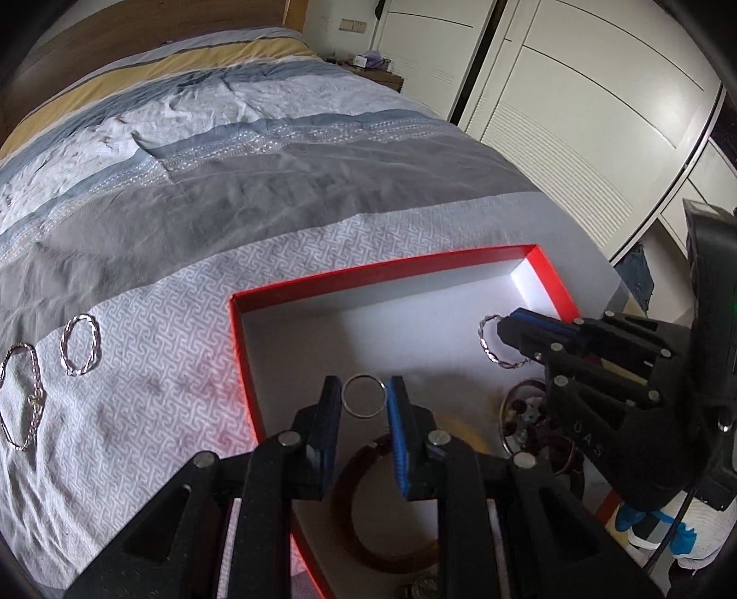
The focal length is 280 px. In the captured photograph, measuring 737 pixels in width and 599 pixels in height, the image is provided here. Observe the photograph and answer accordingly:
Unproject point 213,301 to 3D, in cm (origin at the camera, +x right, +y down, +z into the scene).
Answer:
(-8.8, 0.1, 14.3)

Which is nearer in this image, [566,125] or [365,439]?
[365,439]

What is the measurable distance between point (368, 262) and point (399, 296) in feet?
0.11

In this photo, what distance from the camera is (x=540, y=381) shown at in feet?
0.53

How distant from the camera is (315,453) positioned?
0.236ft

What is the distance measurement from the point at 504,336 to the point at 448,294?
46mm

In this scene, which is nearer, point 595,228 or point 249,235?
point 249,235

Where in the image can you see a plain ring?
[363, 402]

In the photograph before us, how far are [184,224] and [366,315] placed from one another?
0.15 metres

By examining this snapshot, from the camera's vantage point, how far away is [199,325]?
0.440 ft

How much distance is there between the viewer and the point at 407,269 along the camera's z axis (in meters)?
0.15

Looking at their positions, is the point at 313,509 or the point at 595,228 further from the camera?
the point at 595,228

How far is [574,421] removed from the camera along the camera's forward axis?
0.274 ft

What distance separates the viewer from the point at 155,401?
107 millimetres

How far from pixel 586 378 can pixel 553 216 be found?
12.12 inches

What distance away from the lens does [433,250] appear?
0.656ft

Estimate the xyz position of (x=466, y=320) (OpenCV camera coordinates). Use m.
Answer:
(0.063, 0.013, 0.174)

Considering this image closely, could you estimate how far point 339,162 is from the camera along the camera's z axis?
25.6 cm
